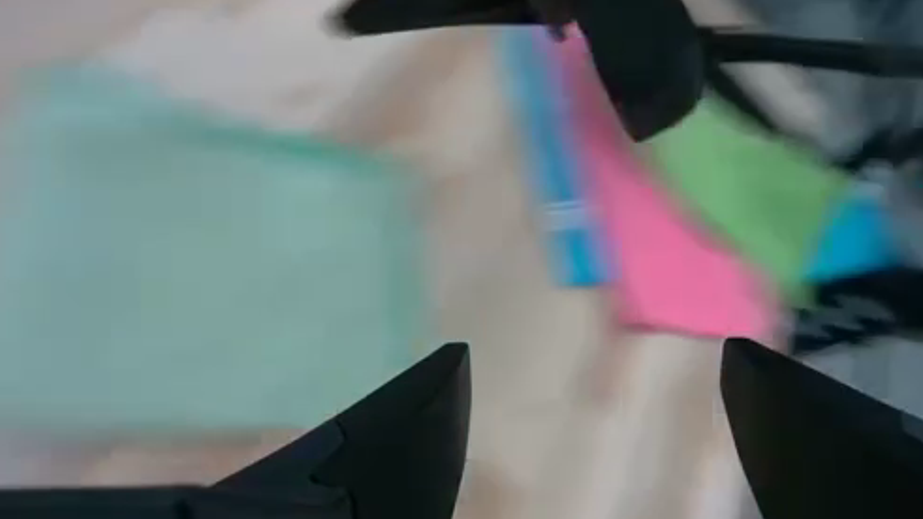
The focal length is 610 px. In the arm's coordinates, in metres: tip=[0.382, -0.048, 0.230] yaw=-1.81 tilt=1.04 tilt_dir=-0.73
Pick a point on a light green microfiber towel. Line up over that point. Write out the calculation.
Light green microfiber towel: at (196, 296)
Where the gripper would land: (234, 507)
Error right in the image ≈ -0.039 m
Error up in the image ≈ 0.089 m
Image right, in the arm's axes = (cos(yaw), sin(yaw)) = (cos(-1.81), sin(-1.81)) = (-0.237, -0.972)
Image up, in the arm's axes = (-sin(yaw), cos(yaw)) = (0.972, -0.237)
Move = error right * image right + error up * image up = -0.039 * (-0.237, -0.972) + 0.089 * (0.972, -0.237) = (0.096, 0.017) m
Goal = tip + move = (0.382, -0.048) + (0.096, 0.017) = (0.478, -0.031) m
Length of the move = sqrt(0.096^2 + 0.017^2) = 0.097 m
Lined up before the move (within 0.02 m)? 0.097 >= 0.02, so no
